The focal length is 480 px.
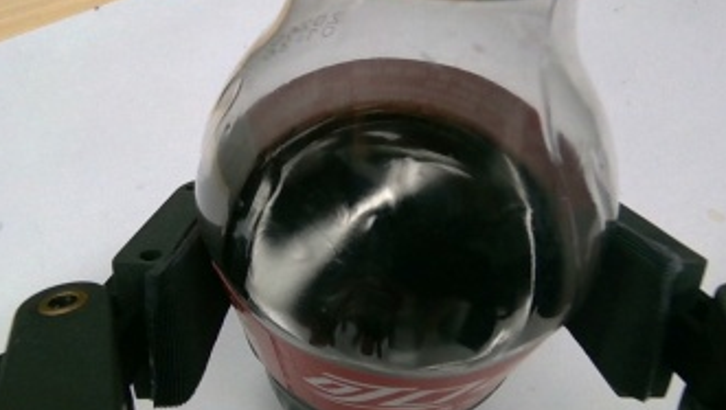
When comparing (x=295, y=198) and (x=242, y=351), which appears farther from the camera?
(x=242, y=351)

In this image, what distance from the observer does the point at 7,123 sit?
204 millimetres

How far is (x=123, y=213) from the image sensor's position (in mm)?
183

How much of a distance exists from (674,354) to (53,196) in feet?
0.675

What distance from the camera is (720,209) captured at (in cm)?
19.8

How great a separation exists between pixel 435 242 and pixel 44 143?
0.201 m

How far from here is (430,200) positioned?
63 mm

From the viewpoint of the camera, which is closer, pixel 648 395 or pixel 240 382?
pixel 648 395

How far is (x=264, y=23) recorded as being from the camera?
0.816ft

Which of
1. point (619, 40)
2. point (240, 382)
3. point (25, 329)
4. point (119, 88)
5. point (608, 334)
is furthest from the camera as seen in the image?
point (619, 40)

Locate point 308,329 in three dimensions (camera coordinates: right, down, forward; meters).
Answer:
(-0.008, 0.017, 0.066)

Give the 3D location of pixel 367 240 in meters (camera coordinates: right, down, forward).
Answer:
(0.001, 0.005, 0.064)

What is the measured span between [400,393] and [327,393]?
13 mm

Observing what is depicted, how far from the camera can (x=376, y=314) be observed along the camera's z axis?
6.4 cm

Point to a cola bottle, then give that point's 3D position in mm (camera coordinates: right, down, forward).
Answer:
(402,237), at (5, 4, 63)

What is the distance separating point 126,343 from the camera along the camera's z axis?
7.2 cm

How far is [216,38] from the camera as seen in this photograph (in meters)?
0.240

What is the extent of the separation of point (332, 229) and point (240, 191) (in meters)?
0.016
